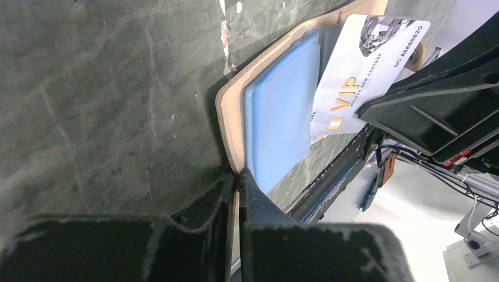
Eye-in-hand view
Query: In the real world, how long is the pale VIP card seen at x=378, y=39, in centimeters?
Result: 8.8 centimeters
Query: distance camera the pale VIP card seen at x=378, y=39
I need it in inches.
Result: 5.5 inches
